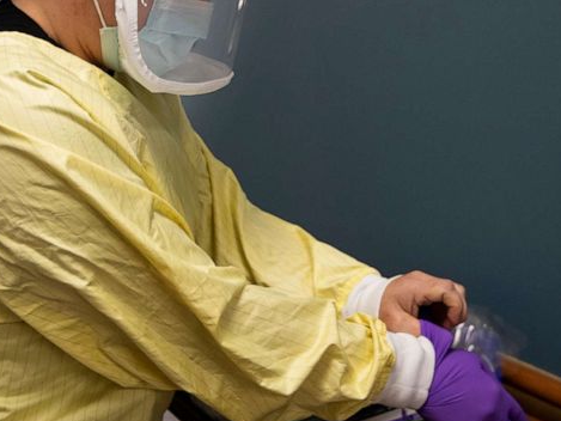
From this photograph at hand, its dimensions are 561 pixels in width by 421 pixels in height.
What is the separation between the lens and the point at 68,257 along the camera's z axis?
0.65 meters

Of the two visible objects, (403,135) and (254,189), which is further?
(254,189)

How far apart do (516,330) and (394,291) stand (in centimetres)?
36

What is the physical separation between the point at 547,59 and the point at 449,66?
19 cm

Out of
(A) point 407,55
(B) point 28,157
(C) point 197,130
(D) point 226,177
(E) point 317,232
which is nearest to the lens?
(B) point 28,157

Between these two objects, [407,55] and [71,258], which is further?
[407,55]

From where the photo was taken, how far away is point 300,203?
1714 millimetres

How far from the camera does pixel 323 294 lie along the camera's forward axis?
3.61 ft

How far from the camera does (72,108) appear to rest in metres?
0.68

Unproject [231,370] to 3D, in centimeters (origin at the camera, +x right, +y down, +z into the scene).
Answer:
(-5, 16, 73)

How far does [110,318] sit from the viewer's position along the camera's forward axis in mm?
678

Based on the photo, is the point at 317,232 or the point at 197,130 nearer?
the point at 317,232

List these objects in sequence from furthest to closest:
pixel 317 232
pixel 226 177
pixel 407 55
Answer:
pixel 317 232
pixel 407 55
pixel 226 177

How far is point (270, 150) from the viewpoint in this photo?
70.3 inches

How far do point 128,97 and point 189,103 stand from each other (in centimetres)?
128

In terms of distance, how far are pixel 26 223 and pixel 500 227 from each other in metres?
0.88

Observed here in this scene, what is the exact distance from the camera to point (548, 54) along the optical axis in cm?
116

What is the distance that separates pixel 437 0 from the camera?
1.31 metres

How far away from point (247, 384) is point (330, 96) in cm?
95

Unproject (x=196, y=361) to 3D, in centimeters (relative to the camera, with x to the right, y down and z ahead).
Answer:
(-9, 16, 73)

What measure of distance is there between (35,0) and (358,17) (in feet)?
2.68

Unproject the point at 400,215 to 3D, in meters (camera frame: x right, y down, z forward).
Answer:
(0.23, 0.01, 1.46)

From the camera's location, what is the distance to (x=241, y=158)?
6.27 ft
